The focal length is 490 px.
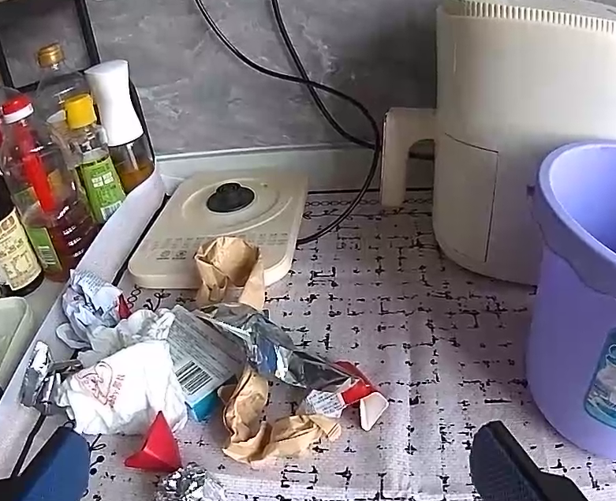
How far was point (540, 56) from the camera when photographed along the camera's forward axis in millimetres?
311

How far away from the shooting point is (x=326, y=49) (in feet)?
1.802

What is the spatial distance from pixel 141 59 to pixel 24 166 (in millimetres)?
226

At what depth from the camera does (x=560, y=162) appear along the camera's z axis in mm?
293

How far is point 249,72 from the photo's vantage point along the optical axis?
22.62 inches

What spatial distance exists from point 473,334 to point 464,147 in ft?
0.522

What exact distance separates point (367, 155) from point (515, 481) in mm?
547

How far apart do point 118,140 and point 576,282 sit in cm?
52.2

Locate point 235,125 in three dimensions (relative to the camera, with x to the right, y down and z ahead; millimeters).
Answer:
(-94, -166, 620)

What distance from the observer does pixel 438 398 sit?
0.344 metres

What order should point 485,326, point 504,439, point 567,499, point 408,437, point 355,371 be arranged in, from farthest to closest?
point 485,326
point 355,371
point 408,437
point 504,439
point 567,499

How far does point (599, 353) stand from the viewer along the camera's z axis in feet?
0.772

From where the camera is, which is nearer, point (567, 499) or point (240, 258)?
point (567, 499)

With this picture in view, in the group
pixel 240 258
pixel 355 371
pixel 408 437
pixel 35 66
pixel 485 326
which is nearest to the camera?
pixel 408 437

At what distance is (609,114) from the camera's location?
0.317 metres

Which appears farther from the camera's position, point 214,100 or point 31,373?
point 214,100

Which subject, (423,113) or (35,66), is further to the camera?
(35,66)

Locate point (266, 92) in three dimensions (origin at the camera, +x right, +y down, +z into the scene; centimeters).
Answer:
(-5.1, -20.0, 59.0)

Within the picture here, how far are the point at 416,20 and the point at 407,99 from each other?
0.334ft

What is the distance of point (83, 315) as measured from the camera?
1.326 ft

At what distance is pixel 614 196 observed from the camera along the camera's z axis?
322 mm

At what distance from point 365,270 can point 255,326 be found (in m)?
0.182

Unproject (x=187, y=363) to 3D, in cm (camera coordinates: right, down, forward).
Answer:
(-9.5, 8.9, 36.8)
